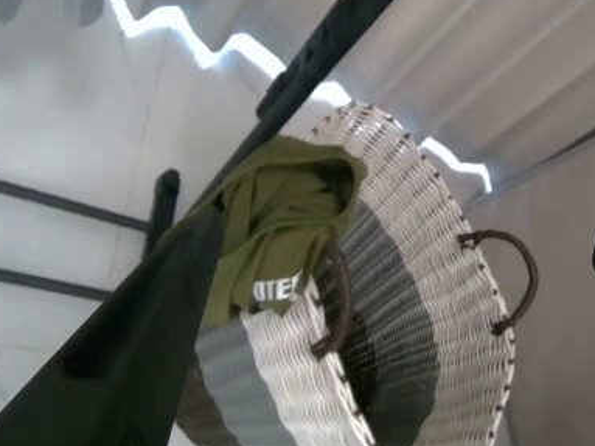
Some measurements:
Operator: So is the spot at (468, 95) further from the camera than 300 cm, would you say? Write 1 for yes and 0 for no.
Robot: 0
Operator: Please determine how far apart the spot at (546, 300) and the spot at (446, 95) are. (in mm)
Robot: 605 mm
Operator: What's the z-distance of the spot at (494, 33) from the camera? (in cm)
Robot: 115.8 cm
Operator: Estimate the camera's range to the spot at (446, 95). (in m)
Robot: 1.331 m
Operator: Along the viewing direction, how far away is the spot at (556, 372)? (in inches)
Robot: 44.0 in
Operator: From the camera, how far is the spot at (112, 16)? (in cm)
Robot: 112.0 cm
